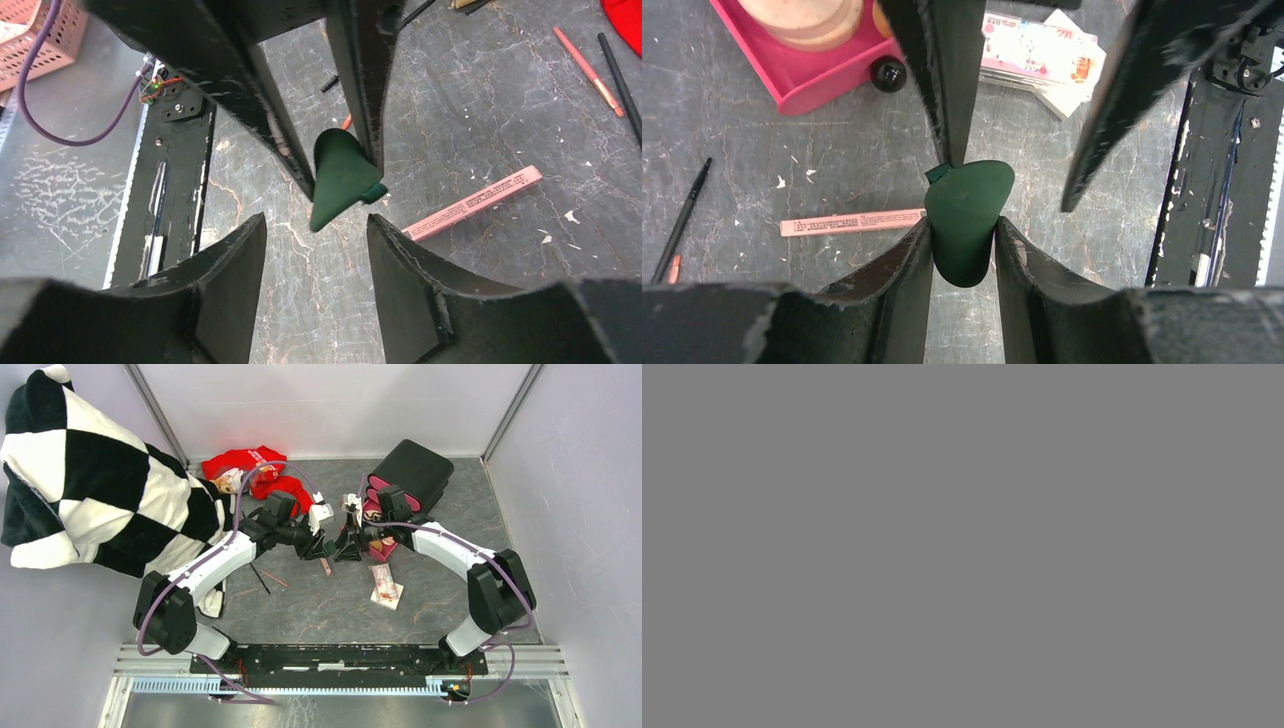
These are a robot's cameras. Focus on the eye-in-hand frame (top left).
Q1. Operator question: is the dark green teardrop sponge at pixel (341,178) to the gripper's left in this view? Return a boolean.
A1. False

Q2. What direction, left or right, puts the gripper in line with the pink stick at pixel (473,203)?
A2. Right.

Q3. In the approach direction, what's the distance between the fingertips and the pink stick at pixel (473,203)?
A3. 0.069 meters.

